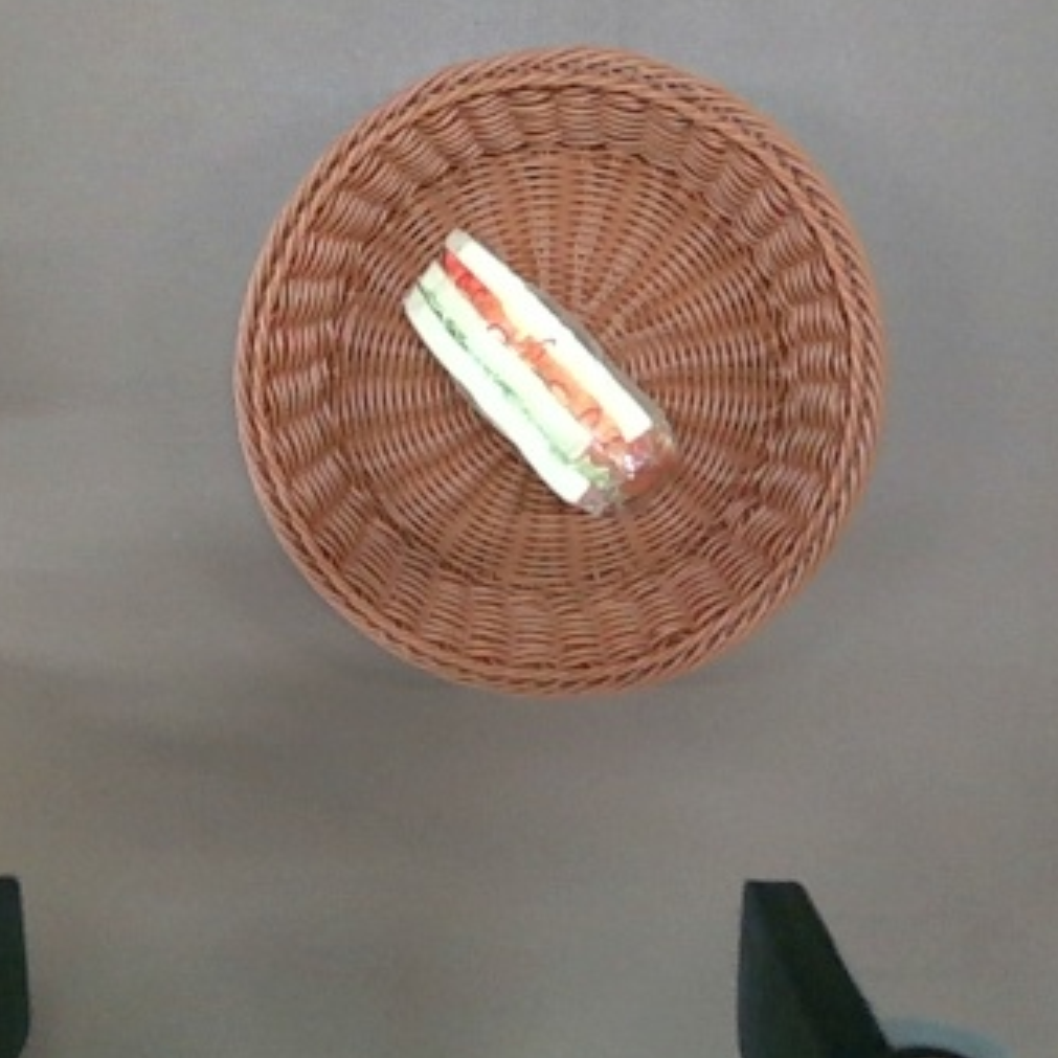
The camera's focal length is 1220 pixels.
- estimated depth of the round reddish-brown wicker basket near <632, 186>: 572 millimetres
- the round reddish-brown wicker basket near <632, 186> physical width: 289 millimetres
